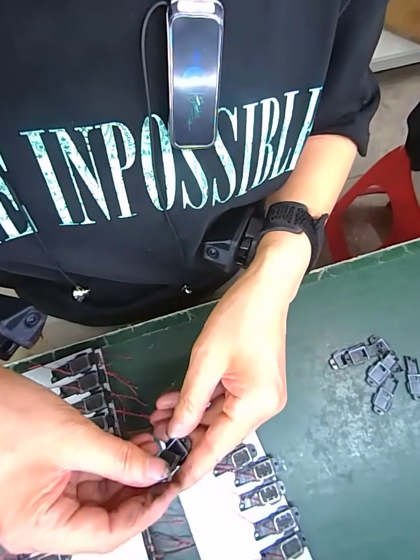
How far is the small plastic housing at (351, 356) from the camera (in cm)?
31.3
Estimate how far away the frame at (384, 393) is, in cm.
30.3
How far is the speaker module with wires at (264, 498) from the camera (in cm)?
26.8
